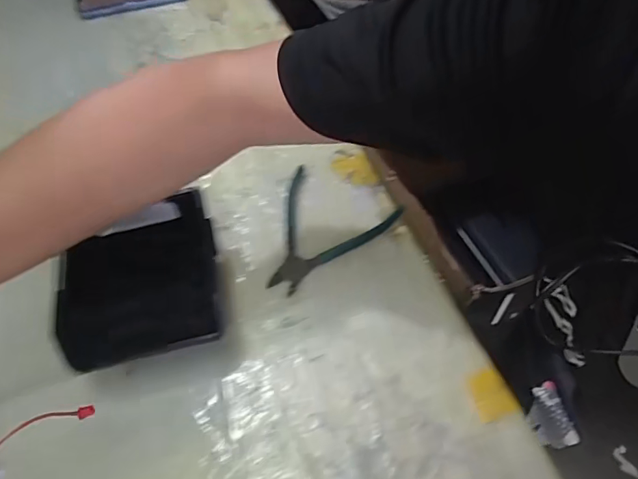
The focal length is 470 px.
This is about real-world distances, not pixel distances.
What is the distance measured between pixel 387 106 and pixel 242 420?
0.253 meters

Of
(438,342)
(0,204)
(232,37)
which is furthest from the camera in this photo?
(232,37)

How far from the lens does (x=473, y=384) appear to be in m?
0.371

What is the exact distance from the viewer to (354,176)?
0.498 meters

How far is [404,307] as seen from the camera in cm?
41.2

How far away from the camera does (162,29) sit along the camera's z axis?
66.7 cm

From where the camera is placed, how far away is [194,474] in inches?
13.43

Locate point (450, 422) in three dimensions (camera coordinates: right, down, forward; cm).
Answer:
(9.9, 13.8, 35.7)

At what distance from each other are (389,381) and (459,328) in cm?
7.6

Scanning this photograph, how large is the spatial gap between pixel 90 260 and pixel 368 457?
0.843 feet

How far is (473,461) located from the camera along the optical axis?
1.117 ft

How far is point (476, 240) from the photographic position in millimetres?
1018

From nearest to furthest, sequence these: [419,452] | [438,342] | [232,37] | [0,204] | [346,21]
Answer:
[0,204] → [346,21] → [419,452] → [438,342] → [232,37]

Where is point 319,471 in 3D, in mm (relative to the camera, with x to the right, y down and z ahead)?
(0, 166, 339)

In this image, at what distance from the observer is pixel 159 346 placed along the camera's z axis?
1.148ft

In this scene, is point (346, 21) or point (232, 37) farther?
point (232, 37)

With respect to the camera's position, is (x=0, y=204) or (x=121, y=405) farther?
(x=121, y=405)

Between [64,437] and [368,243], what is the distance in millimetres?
290

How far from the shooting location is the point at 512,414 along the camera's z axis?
14.07 inches

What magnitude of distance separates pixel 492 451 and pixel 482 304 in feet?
0.985

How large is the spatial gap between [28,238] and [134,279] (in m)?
0.094

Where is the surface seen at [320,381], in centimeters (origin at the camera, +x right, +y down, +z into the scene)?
(0.2, 11.3, 37.6)
